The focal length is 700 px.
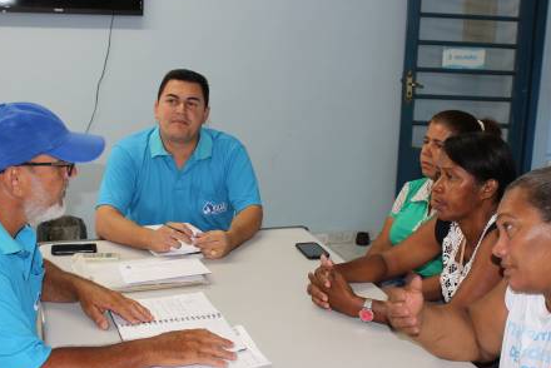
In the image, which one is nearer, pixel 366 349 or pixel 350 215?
pixel 366 349

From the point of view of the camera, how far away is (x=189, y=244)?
2417 millimetres

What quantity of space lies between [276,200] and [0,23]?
1942 millimetres

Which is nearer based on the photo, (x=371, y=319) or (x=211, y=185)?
(x=371, y=319)

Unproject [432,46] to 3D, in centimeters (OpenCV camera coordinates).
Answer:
(104, -90, 458)

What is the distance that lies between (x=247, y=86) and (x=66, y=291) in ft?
8.52

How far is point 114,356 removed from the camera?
149 centimetres

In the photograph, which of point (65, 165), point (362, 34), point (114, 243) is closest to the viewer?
point (65, 165)

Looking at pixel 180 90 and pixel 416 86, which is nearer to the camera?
pixel 180 90

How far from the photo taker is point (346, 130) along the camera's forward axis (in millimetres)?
4575

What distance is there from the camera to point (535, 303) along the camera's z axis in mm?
1489

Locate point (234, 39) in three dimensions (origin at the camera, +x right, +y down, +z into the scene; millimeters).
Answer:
(-248, -883, 4267)

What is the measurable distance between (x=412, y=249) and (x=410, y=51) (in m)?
2.31

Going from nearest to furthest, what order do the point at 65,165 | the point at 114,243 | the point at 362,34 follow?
the point at 65,165
the point at 114,243
the point at 362,34

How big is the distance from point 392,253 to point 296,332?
756mm

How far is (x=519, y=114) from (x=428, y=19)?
0.90 metres

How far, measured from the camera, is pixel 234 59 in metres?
4.29

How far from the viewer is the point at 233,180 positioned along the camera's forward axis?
2923mm

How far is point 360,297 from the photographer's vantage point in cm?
192

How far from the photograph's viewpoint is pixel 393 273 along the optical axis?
2.41 meters

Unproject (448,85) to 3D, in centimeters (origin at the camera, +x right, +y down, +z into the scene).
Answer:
(117, -66, 467)

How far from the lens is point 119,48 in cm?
410

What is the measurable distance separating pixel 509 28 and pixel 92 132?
282 cm
